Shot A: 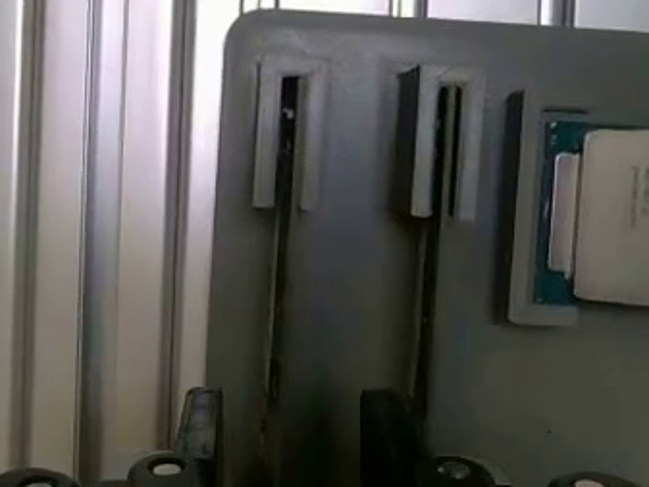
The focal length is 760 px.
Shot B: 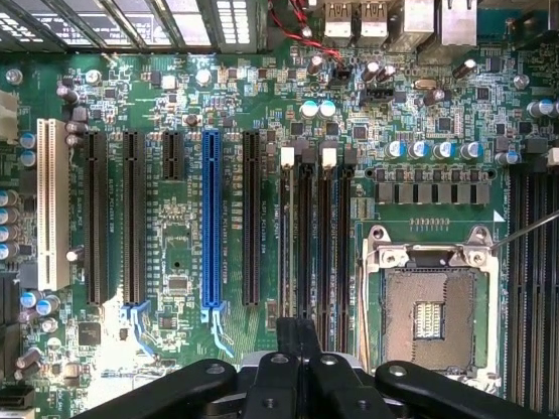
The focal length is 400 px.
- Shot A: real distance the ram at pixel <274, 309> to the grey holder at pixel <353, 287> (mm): 21
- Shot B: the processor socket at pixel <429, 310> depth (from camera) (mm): 216
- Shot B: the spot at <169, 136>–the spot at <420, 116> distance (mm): 133
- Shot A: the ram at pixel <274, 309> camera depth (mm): 198
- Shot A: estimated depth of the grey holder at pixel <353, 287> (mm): 199
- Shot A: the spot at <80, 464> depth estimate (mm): 207
